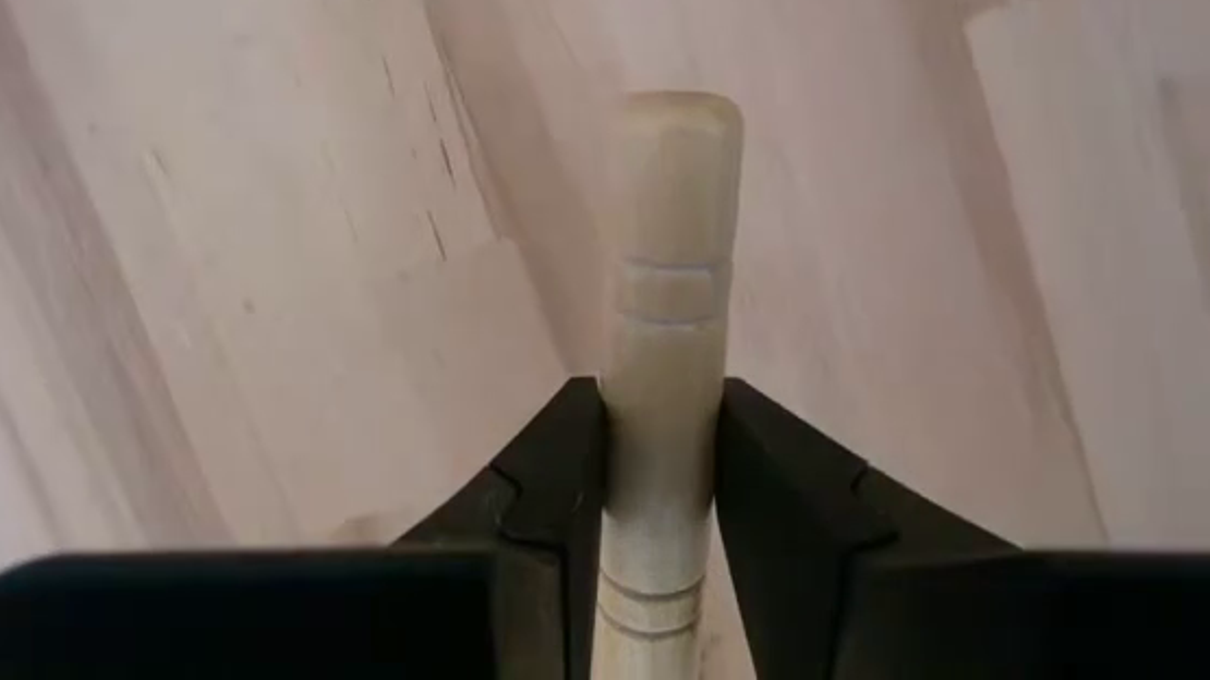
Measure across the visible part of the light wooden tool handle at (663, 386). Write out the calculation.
Physical size ≈ 1.6 cm
Endpoints: (602, 383), (720, 390)
Apparent size = sqrt((720 - 602)^2 + (390 - 383)^2) = 118 px
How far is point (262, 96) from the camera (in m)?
0.198
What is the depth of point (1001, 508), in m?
0.212
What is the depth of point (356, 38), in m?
0.196
